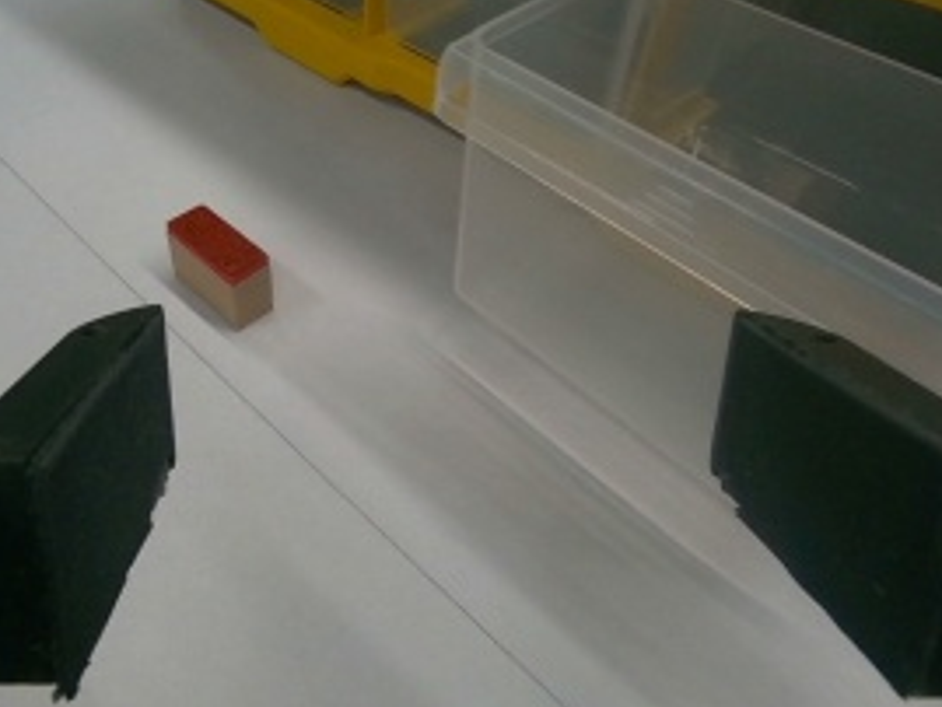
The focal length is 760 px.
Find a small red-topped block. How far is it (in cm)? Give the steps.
Pixel: (222, 267)
Edges: (170, 221), (271, 307)
Size in the image = √((271 − 170)² + (307 − 221)²) = 133 px
Physical size ≈ 4.2 cm
Depth = focal length × physical size ÷ size in the image = 760 × 4.2 ÷ 133 = 24.0 cm
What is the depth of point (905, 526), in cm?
7.1
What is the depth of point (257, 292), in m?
0.235
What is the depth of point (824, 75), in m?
0.175
